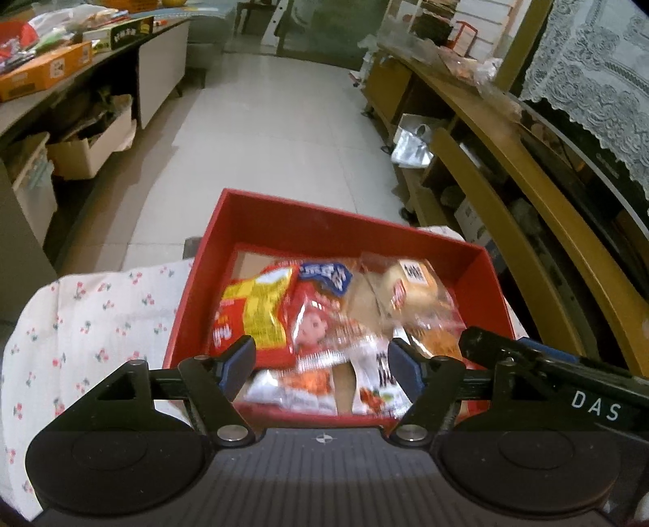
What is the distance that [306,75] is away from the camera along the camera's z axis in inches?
66.63

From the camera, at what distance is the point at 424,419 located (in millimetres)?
65

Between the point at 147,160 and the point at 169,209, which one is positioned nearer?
the point at 169,209

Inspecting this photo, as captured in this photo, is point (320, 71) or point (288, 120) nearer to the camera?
point (288, 120)

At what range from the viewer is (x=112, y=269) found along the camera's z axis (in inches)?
21.86

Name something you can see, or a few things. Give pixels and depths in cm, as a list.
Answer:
- white packet [377,379]: 24.9 cm
- yellow-and-red packet [253,314]: 22.0 cm
- red box [308,221]: 28.8 cm
- red packet [320,324]: 23.0 cm
- bun [409,285]: 26.9 cm
- blue-topped packet [326,275]: 27.0 cm

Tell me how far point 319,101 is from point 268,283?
4.799 feet

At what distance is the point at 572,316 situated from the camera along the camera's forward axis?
1.151 feet

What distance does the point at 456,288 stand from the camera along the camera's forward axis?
347 millimetres

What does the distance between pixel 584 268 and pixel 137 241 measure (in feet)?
2.816

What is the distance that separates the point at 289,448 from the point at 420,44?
44.78 inches

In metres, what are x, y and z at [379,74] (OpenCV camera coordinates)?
(0.253, -0.907, 1.148)

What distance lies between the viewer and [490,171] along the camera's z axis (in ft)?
1.786

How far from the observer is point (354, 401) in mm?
237

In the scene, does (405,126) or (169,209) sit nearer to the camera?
(169,209)

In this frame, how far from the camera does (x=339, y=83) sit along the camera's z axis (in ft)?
5.653

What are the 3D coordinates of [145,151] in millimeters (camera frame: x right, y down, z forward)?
(-590, -407, 819)

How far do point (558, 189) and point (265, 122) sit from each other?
106.0 centimetres
